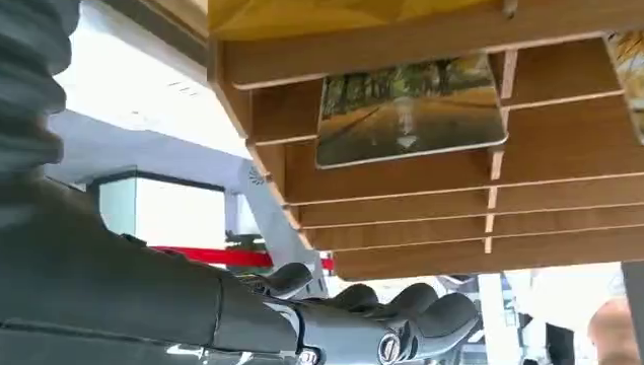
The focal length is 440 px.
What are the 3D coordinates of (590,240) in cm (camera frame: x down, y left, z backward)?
(3.4, -15.5, -23.8)

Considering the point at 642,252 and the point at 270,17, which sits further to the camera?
the point at 642,252

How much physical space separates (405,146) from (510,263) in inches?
6.55

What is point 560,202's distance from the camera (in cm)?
20.4

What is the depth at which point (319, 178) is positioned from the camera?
214 millimetres

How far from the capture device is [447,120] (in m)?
0.122

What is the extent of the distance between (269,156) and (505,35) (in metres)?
0.109

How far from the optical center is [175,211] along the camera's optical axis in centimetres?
353.7

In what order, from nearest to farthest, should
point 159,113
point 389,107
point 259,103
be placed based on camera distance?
point 389,107
point 259,103
point 159,113

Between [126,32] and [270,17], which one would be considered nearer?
[270,17]

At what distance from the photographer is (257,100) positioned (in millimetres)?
184

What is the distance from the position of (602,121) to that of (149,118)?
0.252 metres

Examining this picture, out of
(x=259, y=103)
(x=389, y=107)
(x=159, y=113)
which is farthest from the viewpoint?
(x=159, y=113)

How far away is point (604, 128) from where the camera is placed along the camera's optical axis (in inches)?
7.30

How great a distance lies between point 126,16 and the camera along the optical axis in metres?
0.196

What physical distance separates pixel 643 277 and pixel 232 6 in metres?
0.317

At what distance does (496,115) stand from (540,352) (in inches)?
76.02

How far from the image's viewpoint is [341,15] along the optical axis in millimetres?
147

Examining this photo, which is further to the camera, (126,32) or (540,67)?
(126,32)

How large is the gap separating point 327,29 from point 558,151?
11.7 cm

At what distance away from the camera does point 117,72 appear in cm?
22.4

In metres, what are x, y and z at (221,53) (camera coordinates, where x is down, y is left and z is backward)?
(-0.045, 0.035, -0.157)

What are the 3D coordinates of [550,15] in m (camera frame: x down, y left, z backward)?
(-0.051, -0.070, -0.129)
